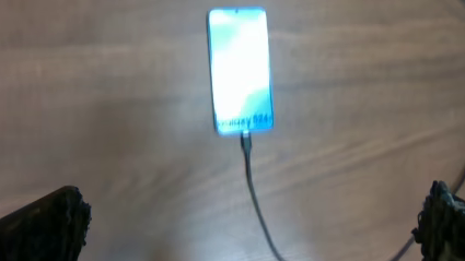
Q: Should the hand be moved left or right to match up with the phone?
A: left
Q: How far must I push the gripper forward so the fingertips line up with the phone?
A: Estimated 34.1 centimeters.
